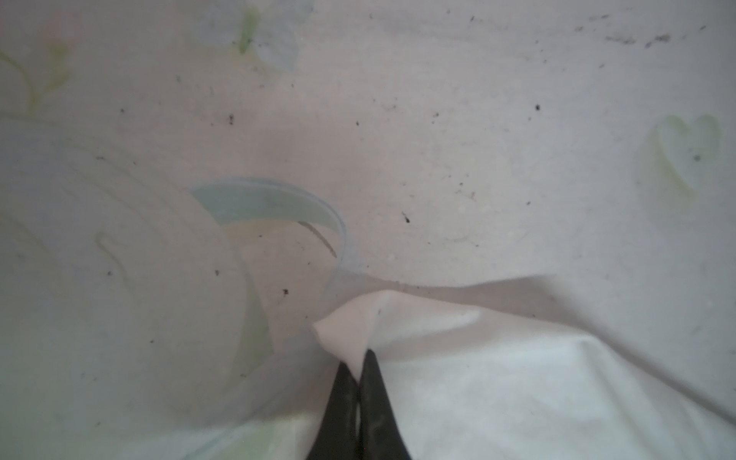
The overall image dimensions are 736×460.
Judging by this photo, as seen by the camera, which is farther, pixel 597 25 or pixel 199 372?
pixel 597 25

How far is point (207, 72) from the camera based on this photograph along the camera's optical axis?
0.308 feet

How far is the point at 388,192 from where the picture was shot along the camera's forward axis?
0.330ft

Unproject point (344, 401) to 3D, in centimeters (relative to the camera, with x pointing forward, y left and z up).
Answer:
(7.0, 0.4, -4.6)

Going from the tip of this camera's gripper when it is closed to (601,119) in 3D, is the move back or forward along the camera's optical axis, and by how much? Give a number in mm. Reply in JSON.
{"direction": "forward", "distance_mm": 18}

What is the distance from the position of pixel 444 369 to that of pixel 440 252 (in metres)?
0.042

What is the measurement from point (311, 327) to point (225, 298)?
32 mm

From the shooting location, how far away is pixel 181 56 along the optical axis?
9.3 centimetres

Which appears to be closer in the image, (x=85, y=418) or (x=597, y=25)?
(x=85, y=418)

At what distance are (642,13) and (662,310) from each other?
12.3 cm

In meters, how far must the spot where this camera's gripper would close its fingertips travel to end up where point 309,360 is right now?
0.018

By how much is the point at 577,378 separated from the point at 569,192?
0.070 meters

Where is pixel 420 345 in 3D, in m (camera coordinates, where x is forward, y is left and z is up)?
(0.098, -0.023, -0.044)

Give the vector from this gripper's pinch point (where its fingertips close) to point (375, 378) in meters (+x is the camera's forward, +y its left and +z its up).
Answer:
(-0.015, -0.006, 0.006)

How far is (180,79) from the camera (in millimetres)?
93

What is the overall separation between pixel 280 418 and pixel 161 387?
0.042 m

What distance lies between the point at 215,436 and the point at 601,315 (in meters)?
0.158

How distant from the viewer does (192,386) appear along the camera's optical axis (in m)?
0.091

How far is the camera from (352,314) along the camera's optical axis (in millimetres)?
93

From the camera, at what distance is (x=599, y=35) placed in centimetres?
11.3

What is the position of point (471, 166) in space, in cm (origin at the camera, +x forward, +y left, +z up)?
(10.4, -4.6, 2.1)

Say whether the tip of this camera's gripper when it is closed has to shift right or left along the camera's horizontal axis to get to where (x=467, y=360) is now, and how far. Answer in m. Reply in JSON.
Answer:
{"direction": "right", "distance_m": 0.042}

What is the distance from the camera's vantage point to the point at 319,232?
0.097 metres

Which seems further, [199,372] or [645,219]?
[645,219]

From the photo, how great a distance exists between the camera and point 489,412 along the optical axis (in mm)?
99
